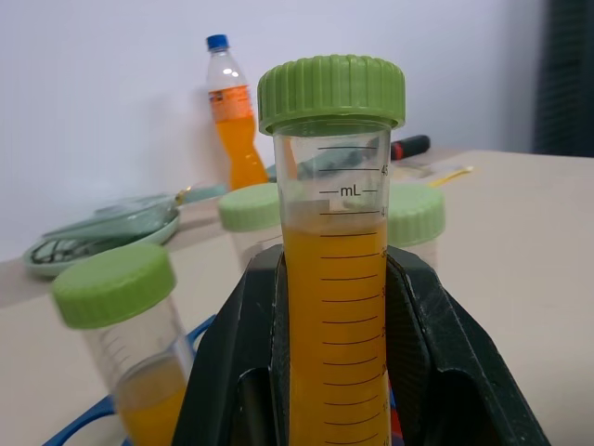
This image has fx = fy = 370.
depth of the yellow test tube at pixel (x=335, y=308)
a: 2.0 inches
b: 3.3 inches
b
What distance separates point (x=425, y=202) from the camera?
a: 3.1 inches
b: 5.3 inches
b
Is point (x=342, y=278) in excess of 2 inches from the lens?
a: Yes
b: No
a
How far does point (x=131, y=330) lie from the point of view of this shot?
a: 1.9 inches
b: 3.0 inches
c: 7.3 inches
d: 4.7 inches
d
